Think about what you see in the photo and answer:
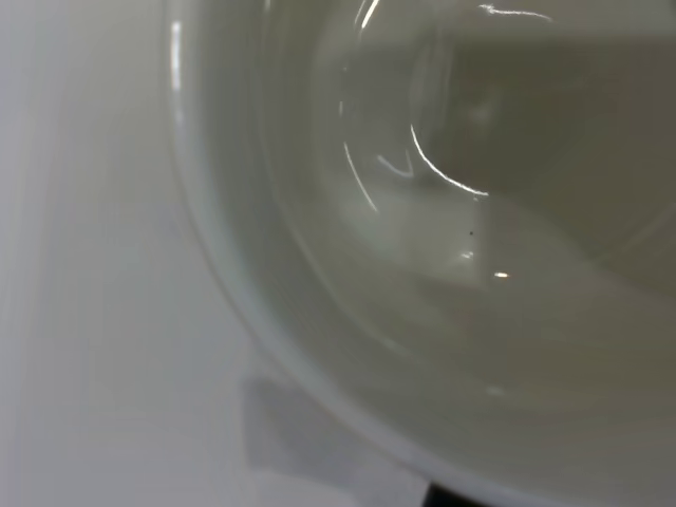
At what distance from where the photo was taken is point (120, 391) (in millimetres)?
195

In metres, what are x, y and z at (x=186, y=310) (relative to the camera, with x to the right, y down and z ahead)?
(-0.046, 0.014, 0.187)

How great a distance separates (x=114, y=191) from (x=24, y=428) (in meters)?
0.08

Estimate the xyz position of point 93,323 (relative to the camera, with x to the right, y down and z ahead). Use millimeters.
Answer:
(-74, 18, 192)

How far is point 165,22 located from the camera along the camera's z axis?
0.562 feet

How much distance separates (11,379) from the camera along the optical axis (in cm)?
20.0

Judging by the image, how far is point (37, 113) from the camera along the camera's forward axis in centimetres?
18.2

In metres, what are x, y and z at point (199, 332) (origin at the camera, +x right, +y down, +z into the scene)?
(-0.042, 0.021, 0.187)

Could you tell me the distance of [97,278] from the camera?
189 millimetres

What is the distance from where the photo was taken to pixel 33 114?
0.18 meters

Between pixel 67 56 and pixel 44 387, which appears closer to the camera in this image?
pixel 67 56

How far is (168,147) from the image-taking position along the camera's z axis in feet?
0.58

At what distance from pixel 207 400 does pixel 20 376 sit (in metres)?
0.06

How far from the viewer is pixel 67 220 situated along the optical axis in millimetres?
187

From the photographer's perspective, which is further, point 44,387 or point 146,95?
point 44,387

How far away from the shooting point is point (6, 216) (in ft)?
0.62

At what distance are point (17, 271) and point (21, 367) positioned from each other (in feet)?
0.10

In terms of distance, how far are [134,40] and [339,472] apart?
0.437 ft

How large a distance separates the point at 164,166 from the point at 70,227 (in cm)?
3.4

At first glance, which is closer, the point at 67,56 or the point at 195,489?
the point at 67,56
